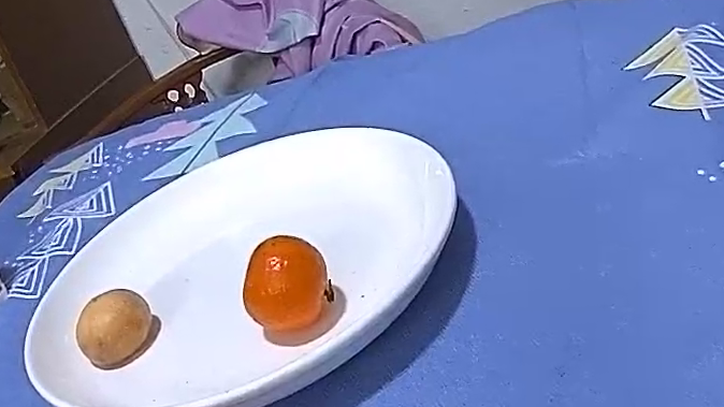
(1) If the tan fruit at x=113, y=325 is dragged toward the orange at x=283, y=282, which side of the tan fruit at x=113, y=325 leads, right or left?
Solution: Right
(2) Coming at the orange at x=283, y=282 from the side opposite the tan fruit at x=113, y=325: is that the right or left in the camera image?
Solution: Right
